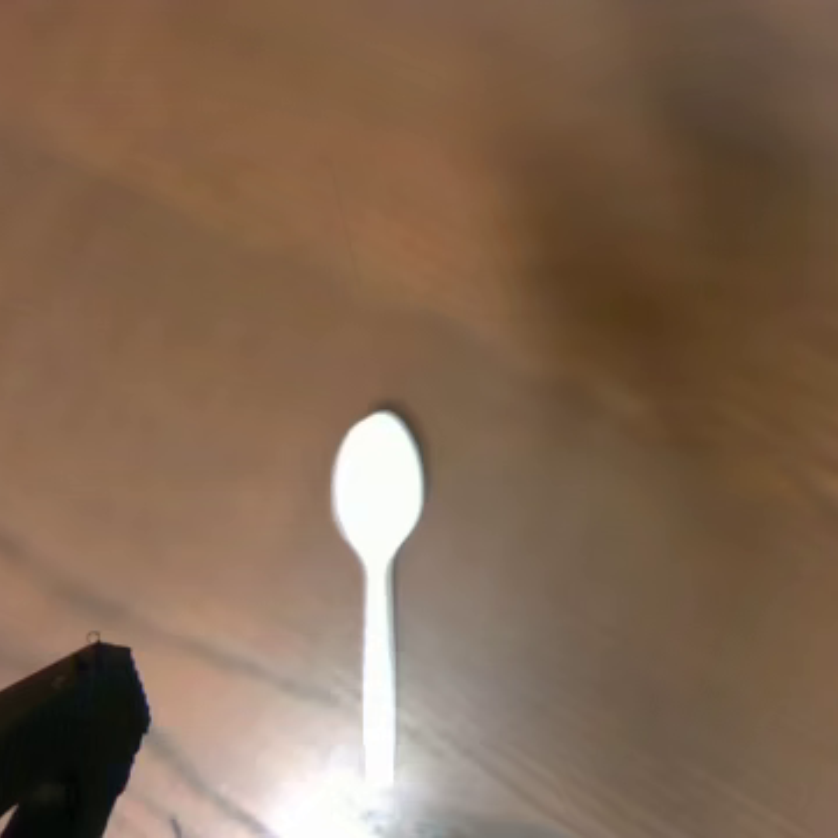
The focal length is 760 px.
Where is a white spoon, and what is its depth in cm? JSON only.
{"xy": [378, 462], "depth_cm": 35.5}
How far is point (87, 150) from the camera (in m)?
0.397
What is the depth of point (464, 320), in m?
0.377
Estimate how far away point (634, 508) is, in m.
0.361
